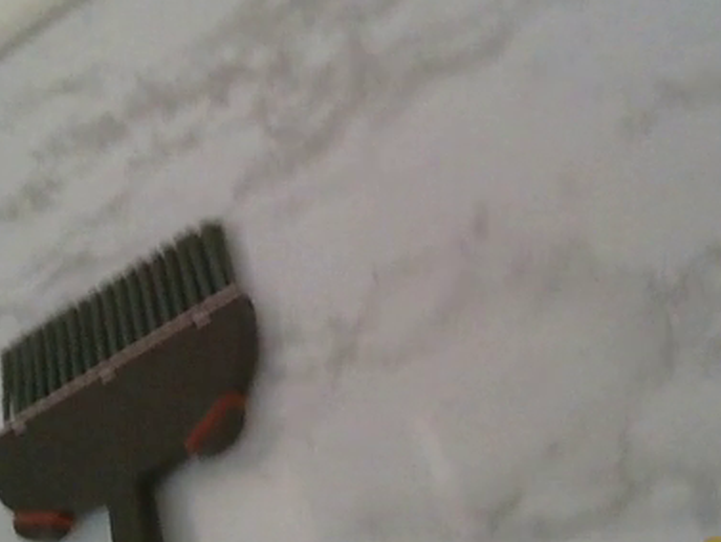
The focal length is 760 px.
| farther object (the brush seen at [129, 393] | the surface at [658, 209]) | The brush seen at [129, 393]. |
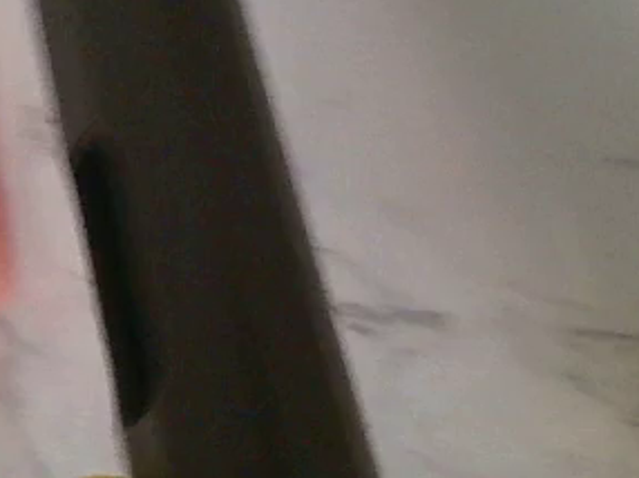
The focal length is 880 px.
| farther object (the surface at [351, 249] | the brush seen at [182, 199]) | The surface at [351, 249]. |
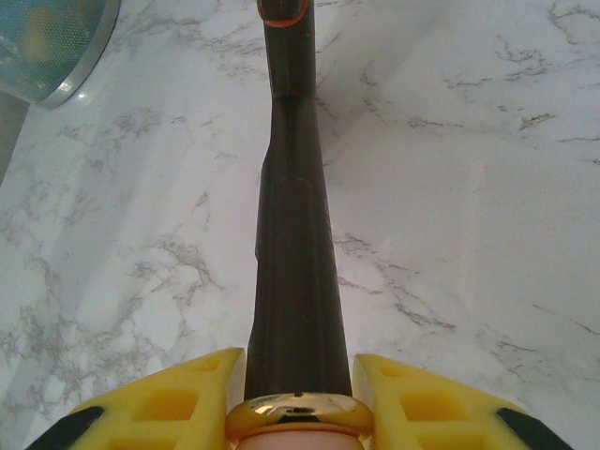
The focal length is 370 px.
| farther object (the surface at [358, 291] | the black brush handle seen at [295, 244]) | The surface at [358, 291]. |
